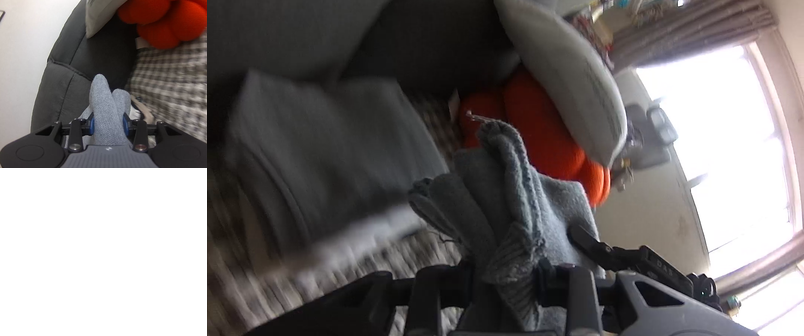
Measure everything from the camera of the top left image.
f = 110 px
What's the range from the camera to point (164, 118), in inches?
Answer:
10.7 in, roughly.
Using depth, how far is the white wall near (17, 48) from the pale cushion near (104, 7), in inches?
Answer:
Approximately 27.3 in.
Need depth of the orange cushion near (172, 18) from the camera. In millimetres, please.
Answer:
The orange cushion near (172, 18) sits about 224 mm away.
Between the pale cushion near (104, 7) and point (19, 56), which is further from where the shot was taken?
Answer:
I'd go with point (19, 56).
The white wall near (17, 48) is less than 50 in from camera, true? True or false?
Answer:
True.
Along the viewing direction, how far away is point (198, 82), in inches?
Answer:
Point (198, 82) sits about 7.8 in away.
